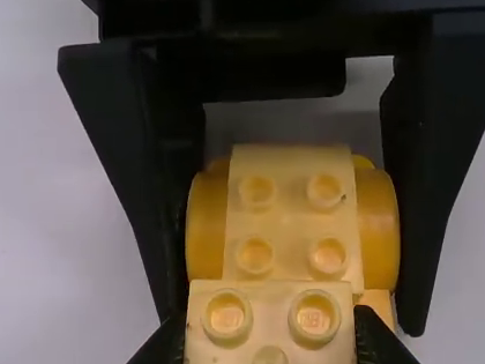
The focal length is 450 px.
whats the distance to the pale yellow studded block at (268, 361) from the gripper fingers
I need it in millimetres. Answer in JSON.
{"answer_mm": 16}
